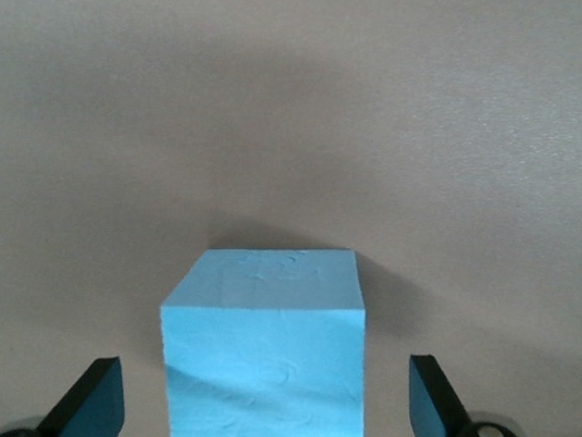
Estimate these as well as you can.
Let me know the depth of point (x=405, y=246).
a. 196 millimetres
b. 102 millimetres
a.
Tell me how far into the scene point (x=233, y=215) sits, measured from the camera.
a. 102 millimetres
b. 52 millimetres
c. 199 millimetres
c.
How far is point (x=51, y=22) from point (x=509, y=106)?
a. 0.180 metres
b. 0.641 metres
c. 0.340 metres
a.
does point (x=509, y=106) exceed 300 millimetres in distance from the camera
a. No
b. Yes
a.
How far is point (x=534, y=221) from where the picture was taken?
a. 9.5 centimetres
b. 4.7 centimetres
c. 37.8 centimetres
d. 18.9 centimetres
d.
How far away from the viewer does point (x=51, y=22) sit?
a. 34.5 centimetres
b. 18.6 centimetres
b.
